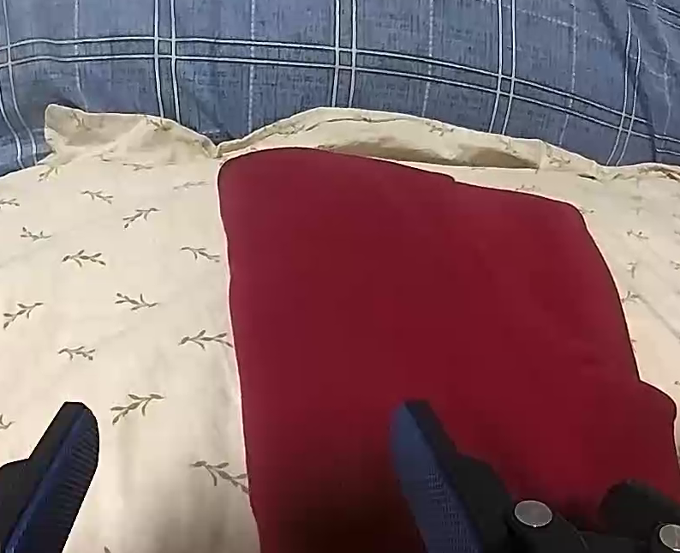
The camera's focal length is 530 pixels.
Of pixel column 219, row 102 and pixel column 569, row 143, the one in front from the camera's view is pixel column 219, row 102.
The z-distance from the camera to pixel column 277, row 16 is 0.458m.
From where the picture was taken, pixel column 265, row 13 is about 0.455m away.
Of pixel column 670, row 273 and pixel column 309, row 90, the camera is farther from pixel column 309, row 90.
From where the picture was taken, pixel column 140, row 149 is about 0.419m away.
